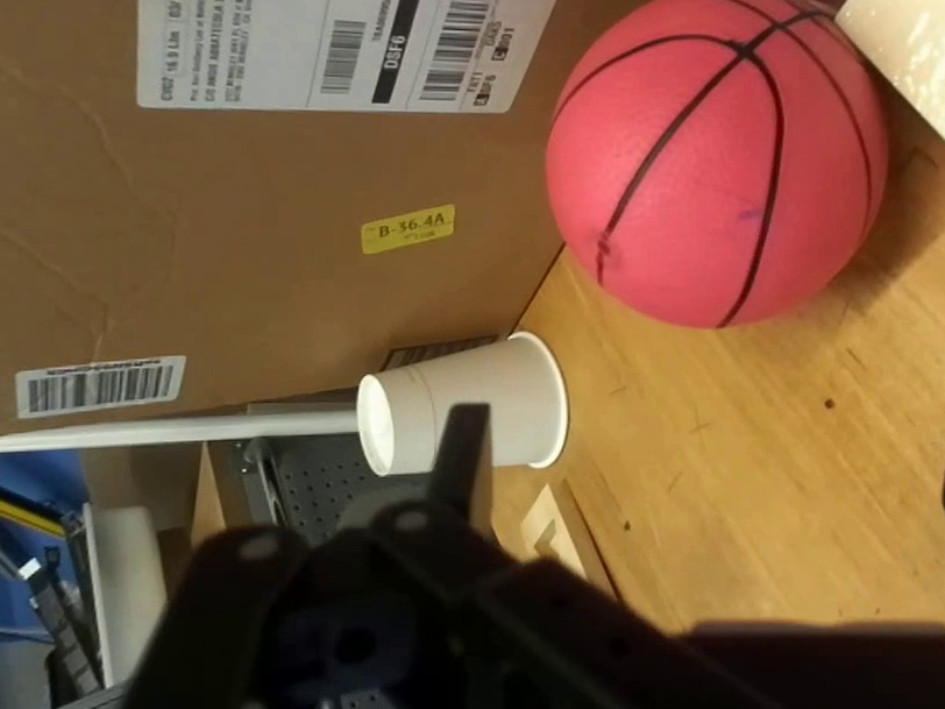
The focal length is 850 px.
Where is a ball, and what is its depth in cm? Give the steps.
Position in the image: (719, 160)
Endpoints: (547, 179), (886, 133)
Span in pixels = √((886 − 547)² + (179 − 133)²) = 342 px
Real span ≈ 11.2 cm
Distance from the camera = focal length × real span ÷ span in pixels = 850 × 11.2 ÷ 342 = 27.8 cm
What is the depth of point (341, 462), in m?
1.257
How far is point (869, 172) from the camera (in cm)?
27.3
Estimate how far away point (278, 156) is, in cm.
35.6
